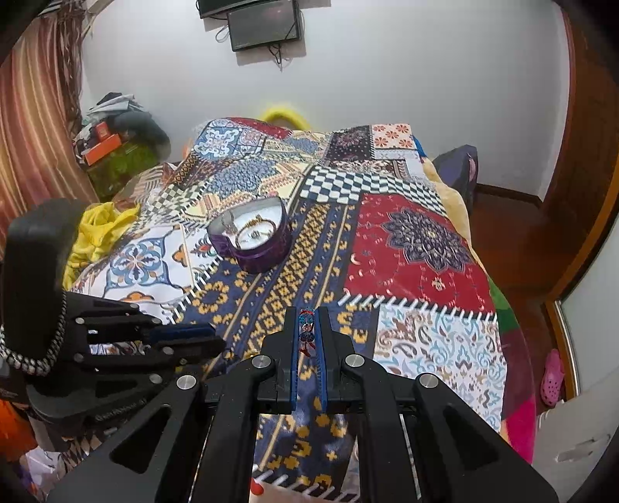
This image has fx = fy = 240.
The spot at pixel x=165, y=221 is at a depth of 0.325 meters.
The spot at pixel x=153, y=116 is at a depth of 1.308 meters.
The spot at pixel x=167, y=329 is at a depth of 0.144 meters.
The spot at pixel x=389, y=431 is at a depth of 0.046 meters.
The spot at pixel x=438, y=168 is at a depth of 1.145 meters.
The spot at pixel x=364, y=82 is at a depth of 1.049 meters.
